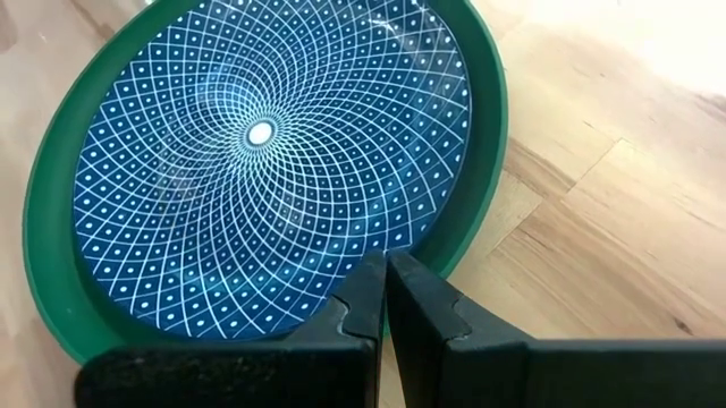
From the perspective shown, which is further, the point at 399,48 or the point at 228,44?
the point at 228,44

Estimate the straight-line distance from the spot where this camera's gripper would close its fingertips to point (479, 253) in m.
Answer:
0.069

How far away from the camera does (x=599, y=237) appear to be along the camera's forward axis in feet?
0.505

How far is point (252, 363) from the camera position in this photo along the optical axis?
0.034 meters

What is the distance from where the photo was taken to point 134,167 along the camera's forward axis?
0.670 ft

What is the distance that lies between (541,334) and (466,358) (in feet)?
0.379

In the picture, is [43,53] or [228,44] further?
[43,53]

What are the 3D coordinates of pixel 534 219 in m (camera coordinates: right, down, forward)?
(0.077, 0.008, 0.163)

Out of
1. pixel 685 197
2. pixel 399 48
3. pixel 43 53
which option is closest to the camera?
pixel 685 197

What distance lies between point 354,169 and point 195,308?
9.6 cm

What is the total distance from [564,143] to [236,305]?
0.551ft

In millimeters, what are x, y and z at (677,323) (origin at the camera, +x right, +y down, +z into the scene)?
(118, 46, 136)

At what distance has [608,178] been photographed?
162 millimetres

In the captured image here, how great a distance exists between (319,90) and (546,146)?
0.118 metres

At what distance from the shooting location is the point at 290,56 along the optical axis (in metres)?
0.211

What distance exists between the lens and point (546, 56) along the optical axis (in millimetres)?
193

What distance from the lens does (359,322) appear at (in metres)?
0.064

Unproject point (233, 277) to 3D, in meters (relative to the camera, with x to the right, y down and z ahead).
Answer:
(-0.059, 0.035, 0.171)

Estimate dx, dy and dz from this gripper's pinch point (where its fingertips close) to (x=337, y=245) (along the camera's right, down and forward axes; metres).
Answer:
(-0.021, 0.001, 0.057)

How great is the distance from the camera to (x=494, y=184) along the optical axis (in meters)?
0.143

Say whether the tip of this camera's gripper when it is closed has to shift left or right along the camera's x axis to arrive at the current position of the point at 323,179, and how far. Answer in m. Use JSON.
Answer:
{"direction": "left", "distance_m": 0.029}

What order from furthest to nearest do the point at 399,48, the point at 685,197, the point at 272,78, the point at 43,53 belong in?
the point at 43,53
the point at 272,78
the point at 399,48
the point at 685,197

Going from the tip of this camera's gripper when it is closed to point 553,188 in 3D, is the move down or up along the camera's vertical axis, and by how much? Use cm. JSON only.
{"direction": "up", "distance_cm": 2.4}

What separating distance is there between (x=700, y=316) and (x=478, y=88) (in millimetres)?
122

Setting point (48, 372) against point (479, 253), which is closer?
point (479, 253)

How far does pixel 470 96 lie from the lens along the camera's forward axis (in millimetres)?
165

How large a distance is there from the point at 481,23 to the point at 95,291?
220 mm
